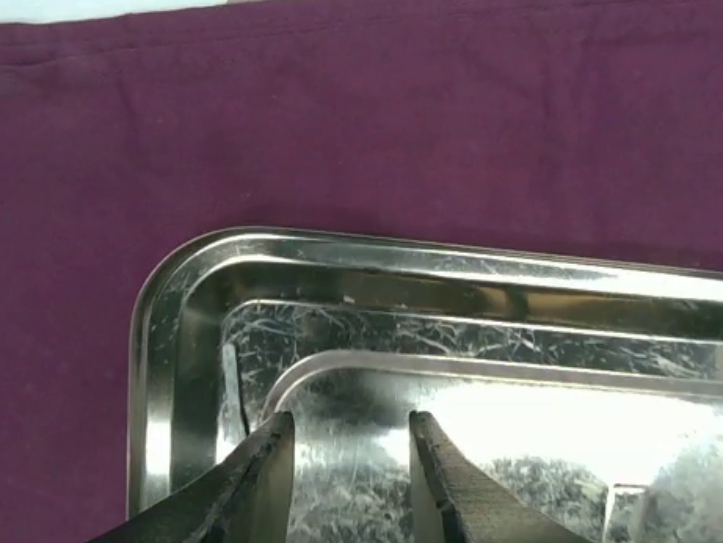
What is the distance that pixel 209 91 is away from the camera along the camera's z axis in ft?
0.566

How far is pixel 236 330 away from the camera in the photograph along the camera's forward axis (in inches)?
7.07

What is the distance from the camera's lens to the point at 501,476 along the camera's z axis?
18.5cm

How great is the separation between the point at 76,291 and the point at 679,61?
0.601 ft

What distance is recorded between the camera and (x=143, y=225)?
0.177 meters

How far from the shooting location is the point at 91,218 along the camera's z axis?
6.96 inches

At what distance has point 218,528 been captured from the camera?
0.078 m

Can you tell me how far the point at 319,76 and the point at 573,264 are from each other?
0.292 ft

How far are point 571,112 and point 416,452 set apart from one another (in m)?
0.111

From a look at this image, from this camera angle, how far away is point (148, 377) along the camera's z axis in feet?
0.587

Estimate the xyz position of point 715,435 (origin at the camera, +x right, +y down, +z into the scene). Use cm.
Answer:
(11.2, 5.1, 18.3)

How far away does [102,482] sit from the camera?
186 millimetres

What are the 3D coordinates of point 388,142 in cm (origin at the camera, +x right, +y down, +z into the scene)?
(0.8, -3.6, 17.4)

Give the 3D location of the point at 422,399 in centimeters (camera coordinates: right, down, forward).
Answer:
(1.9, 3.9, 18.2)

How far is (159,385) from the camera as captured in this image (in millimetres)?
179

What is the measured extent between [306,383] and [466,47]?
0.105 m
